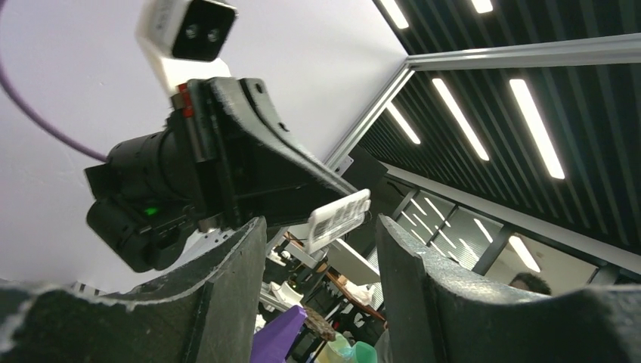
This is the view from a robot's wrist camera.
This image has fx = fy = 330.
the spot at (x=614, y=47) z-depth	52 centimetres
range to the spot at (x=562, y=95)	246 centimetres
farther one between the spot at (x=591, y=261) and the spot at (x=121, y=21)	the spot at (x=591, y=261)
the spot at (x=602, y=276) depth	346 centimetres
deeper of the spot at (x=13, y=125) and the spot at (x=592, y=156)	the spot at (x=592, y=156)
